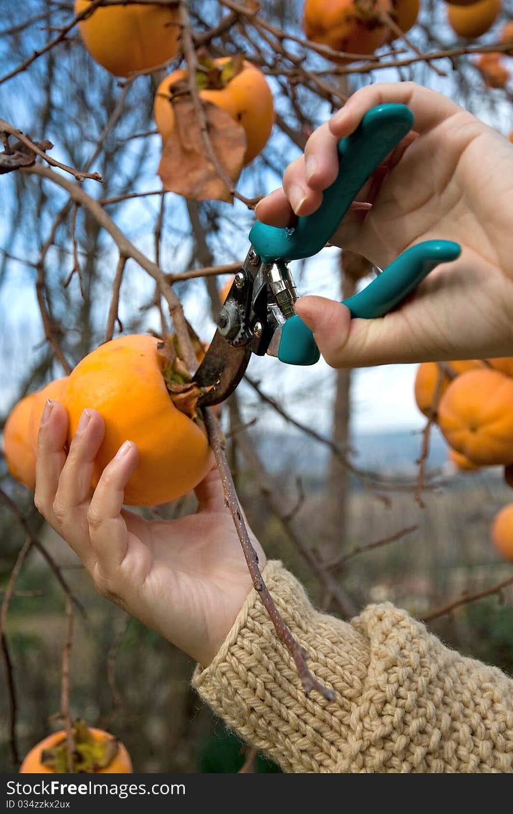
> The green handled pruning shears — how wide is it in reality, in inches?
2.8 in
> The persimmon fruit @ (140, 416) — how wide is it in reality, in inches?
2.6 in
> The green handled pruning shears length, in inches?
6.6 in
